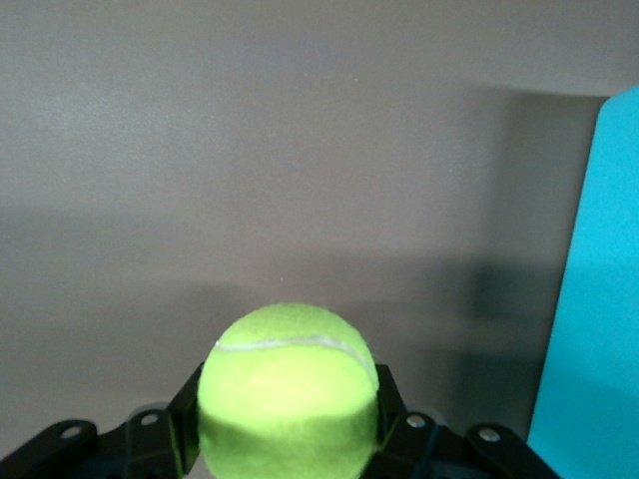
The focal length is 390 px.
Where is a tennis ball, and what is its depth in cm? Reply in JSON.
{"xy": [287, 389], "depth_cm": 11.7}
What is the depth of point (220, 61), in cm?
20.0
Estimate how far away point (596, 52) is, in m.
0.207
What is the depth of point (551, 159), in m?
0.213
